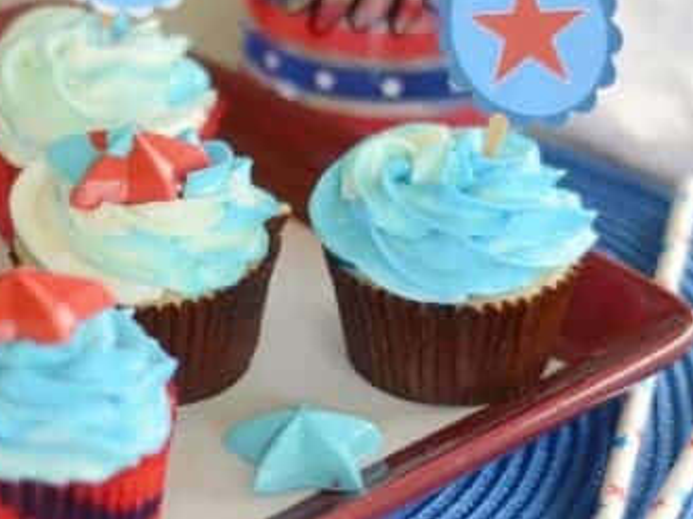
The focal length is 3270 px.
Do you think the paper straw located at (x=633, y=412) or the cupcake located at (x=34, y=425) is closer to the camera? The cupcake sits closer.
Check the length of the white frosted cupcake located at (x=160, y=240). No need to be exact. About 0.08 meters.
